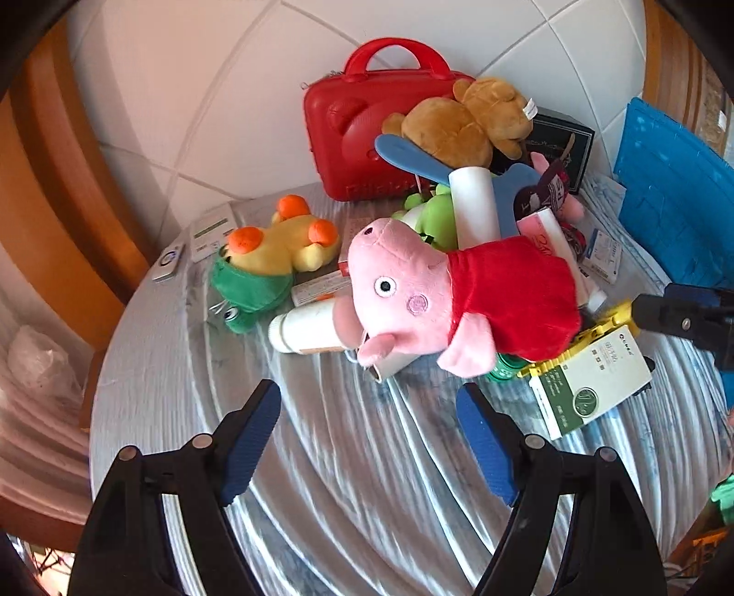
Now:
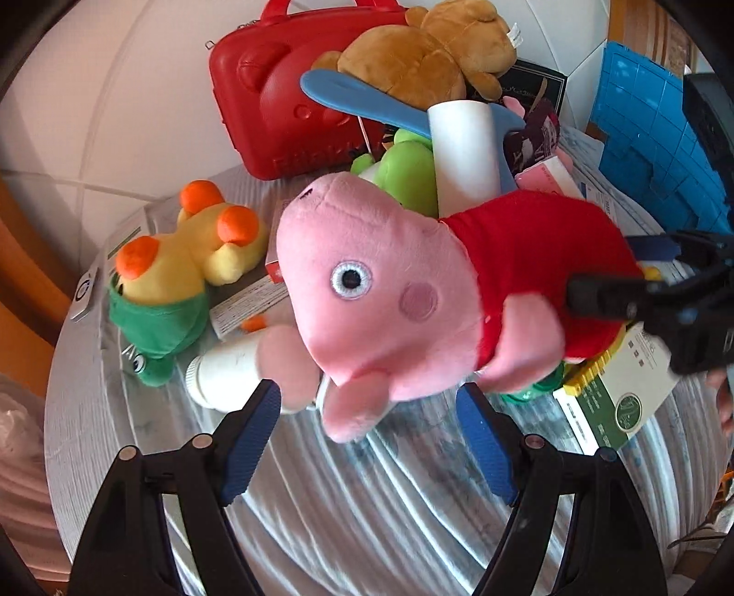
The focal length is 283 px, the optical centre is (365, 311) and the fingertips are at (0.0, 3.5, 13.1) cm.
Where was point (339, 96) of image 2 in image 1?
[399, 156]
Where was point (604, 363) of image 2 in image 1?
[565, 358]
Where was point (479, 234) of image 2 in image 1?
[463, 270]
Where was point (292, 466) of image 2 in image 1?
[332, 397]
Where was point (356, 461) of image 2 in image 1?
[377, 400]
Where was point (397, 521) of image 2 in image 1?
[398, 449]
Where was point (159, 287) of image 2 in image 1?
[261, 263]
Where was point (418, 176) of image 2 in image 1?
[449, 218]
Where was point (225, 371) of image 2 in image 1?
[307, 321]
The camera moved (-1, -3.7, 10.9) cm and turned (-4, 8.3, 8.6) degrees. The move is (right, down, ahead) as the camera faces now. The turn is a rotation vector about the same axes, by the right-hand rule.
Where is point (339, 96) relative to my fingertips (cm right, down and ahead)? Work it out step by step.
In image 1: (399, 156)
Lens distortion: too large to triangulate
Depth ~ 15.7 cm
Right of the camera ~ -1.9 cm
Down from the camera ~ -15.3 cm
From the fingertips = (right, down, depth) - fingertips = (-1.9, -15.3, 15.7) - (0.0, 3.5, 13.1) = (-1.9, -18.8, 2.6) cm
Between the fingers? no
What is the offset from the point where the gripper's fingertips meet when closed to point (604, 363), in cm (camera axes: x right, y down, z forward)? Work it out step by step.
In image 1: (565, 358)
Lens distortion: too large to triangulate
Depth ~ 15.0 cm
Right of the camera ~ 17.6 cm
Down from the camera ~ 3.9 cm
From the fingertips = (right, down, depth) - fingertips = (17.6, 3.9, 15.0) - (0.0, 3.5, 13.1) = (17.6, 0.4, 1.9) cm
Between the fingers? no
